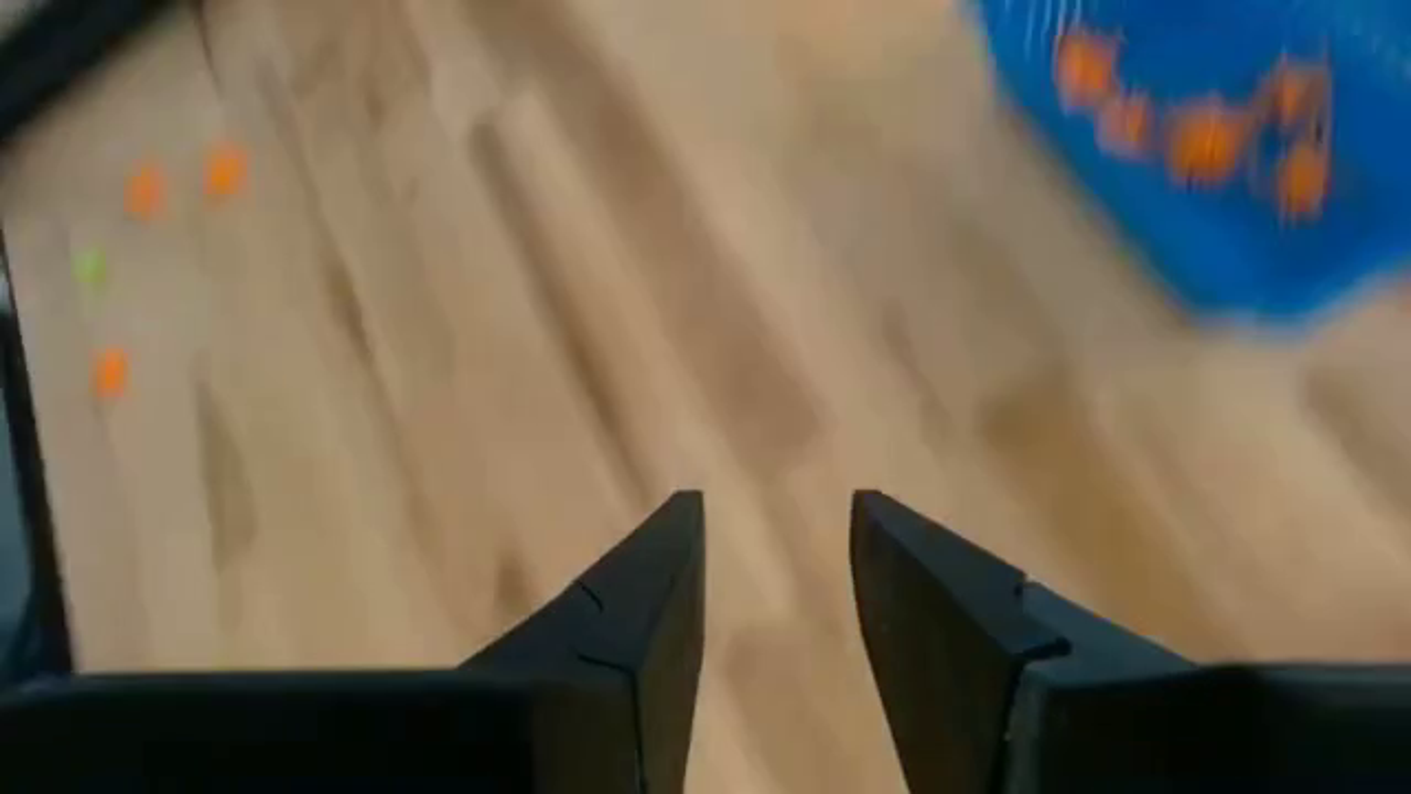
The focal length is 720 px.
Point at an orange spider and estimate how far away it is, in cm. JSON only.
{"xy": [1085, 54], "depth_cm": 26.7}
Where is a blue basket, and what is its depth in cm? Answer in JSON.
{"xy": [1246, 265], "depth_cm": 20.5}
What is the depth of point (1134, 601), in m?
0.235
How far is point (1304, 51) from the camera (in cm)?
24.3
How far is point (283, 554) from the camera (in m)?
0.346
